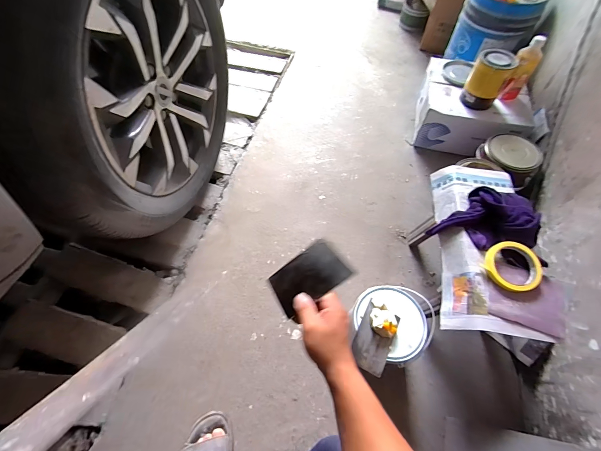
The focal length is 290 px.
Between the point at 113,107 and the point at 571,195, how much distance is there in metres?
1.066

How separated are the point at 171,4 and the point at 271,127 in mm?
538

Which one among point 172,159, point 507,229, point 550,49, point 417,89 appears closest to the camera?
point 507,229

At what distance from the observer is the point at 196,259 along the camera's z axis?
863mm

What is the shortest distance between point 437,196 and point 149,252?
86.5cm

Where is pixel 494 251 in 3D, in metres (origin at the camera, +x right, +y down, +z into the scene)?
(0.378, 0.051, 0.575)

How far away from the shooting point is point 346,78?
135.5 cm

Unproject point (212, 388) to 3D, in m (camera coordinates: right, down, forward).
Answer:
(-0.205, 0.379, 0.685)

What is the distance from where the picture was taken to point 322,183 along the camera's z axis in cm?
101.9

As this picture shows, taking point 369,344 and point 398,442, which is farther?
point 369,344

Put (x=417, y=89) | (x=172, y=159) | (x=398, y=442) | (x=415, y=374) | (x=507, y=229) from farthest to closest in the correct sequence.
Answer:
(x=417, y=89) → (x=172, y=159) → (x=415, y=374) → (x=507, y=229) → (x=398, y=442)

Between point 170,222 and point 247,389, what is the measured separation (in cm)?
48.4

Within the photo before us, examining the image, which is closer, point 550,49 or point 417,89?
point 550,49

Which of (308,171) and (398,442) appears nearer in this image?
(398,442)

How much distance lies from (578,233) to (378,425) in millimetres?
693

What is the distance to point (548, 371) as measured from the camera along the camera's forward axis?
2.251ft

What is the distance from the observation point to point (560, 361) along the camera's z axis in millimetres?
651

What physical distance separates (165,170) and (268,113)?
584 mm

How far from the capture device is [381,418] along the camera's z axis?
352 millimetres

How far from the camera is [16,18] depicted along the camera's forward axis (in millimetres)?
387

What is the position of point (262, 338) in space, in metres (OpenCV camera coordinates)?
(-0.096, 0.287, 0.747)

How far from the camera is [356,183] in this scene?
1017 mm

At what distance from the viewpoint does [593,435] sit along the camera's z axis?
546mm
